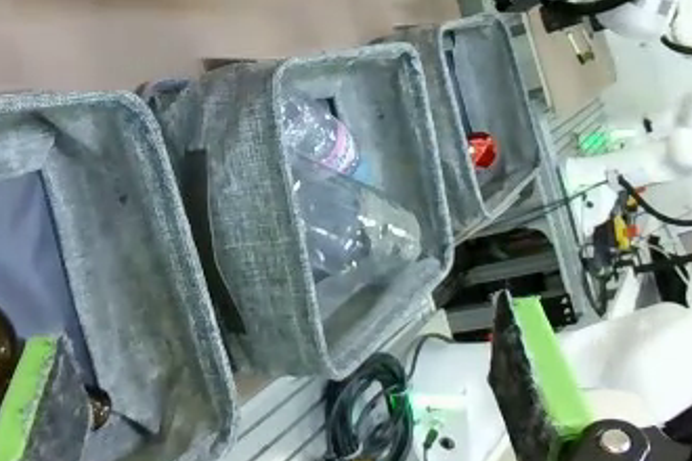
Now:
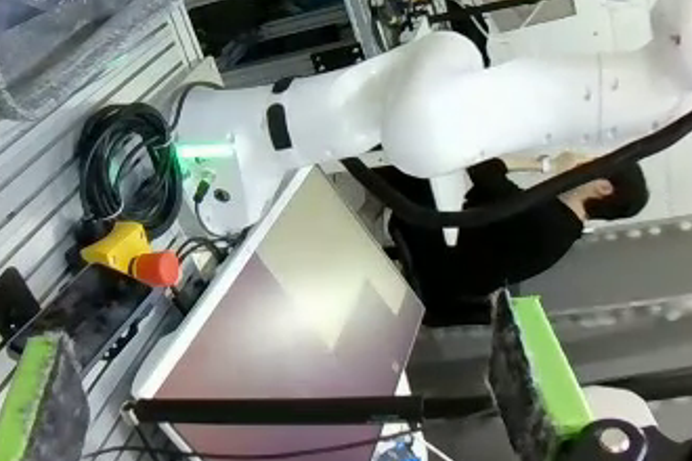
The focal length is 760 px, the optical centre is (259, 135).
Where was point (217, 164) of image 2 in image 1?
[446, 414]
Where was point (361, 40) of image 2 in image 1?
[570, 292]
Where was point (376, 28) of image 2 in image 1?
[585, 279]
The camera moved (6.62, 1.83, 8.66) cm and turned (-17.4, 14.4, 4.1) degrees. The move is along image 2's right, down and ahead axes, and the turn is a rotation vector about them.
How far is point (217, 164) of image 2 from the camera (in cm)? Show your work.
Match in image 1: (446, 414)
Lens distortion: too large to triangulate
Depth by eye ≈ 95.1 cm
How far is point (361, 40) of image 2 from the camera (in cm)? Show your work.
Match in image 1: (570, 292)
Lens distortion: too large to triangulate
Depth by eye ≈ 199.9 cm
